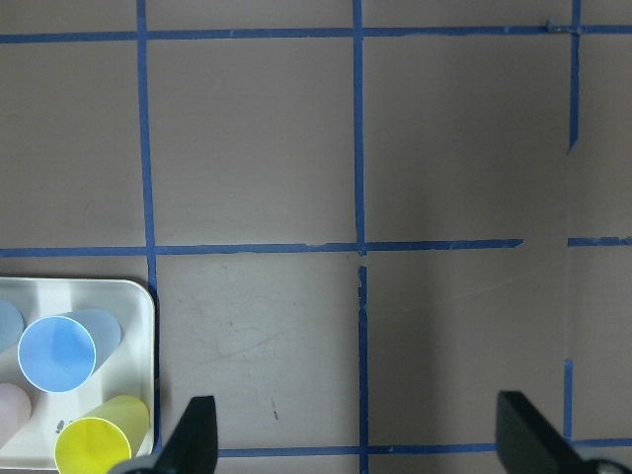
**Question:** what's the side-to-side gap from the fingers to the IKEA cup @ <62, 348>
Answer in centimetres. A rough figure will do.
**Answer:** 29 left

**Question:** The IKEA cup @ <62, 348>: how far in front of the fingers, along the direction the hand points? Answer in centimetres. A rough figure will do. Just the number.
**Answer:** 32

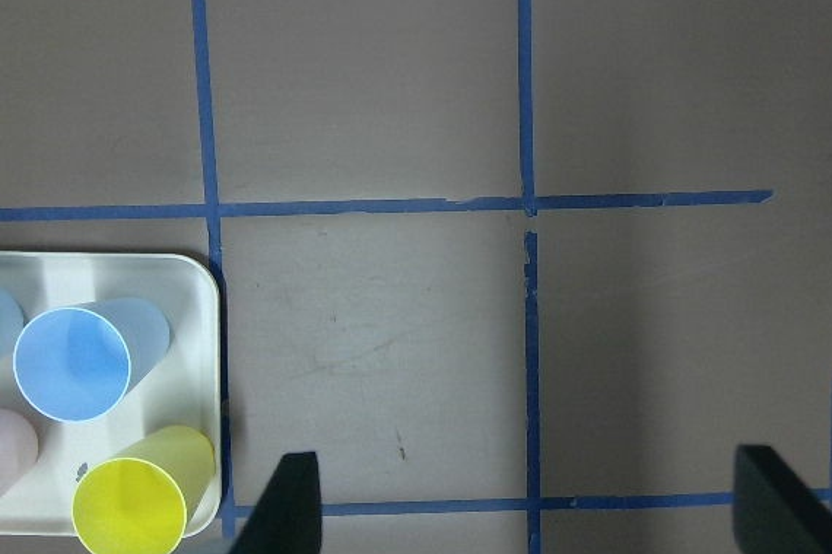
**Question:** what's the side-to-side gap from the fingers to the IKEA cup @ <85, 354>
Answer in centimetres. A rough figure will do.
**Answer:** 29 left

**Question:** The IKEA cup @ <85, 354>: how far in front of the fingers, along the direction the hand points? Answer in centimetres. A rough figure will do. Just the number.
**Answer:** 31

